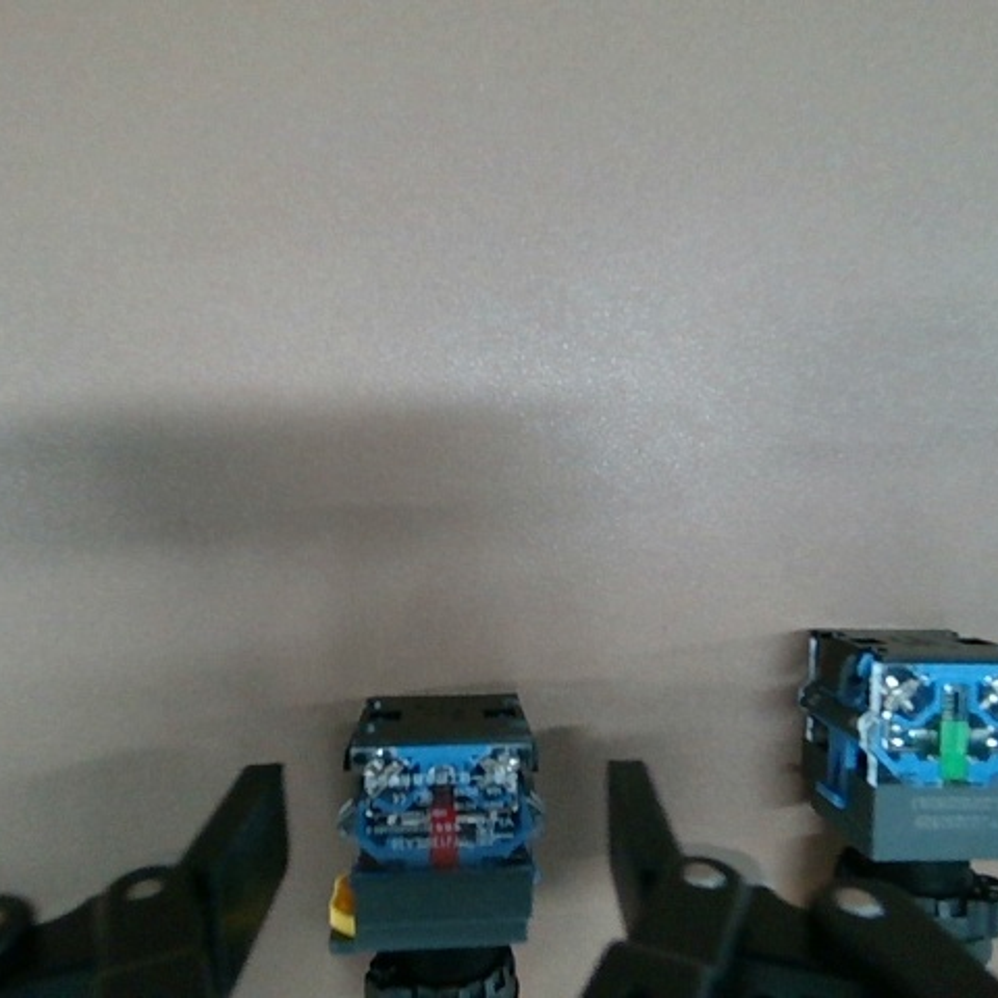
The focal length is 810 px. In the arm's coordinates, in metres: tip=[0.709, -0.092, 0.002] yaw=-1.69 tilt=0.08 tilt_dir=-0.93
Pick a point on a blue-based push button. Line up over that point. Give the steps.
Blue-based push button: pixel (441, 799)
Spot straight below the gripper: (444, 795)
Gap right in the picture ~ -0.001 m
Gap up in the picture ~ 0.008 m
Picture right, in the arm's axes = (cos(yaw), sin(yaw)) = (cos(-1.69), sin(-1.69)) = (-0.119, -0.993)
Picture up, in the arm's axes = (-sin(yaw), cos(yaw)) = (0.993, -0.119)
Move = gap right * picture right + gap up * picture up = -0.001 * (-0.119, -0.993) + 0.008 * (0.993, -0.119) = (0.008, 0.000) m
Target = tip + move = (0.709, -0.092) + (0.008, 0.000) = (0.717, -0.092) m
Length of the move = sqrt(0.008**2 + 0.000**2) = 0.008 m
Lined up before moving (within 0.02 m)? 0.008 < 0.02, so yes
